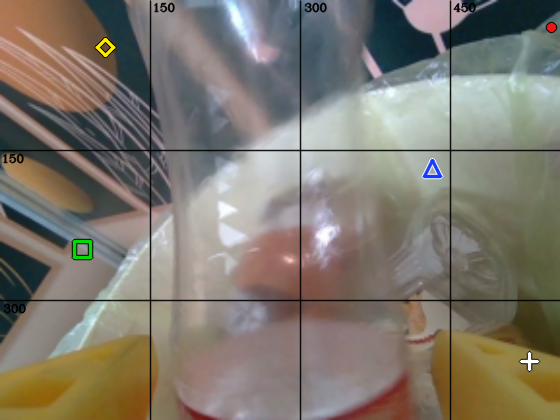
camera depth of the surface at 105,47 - 398 millimetres
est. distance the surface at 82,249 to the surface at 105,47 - 604 millimetres
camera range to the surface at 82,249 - 869 millimetres
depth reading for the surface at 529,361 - 71 millimetres
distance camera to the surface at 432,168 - 159 millimetres
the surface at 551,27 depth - 124 millimetres
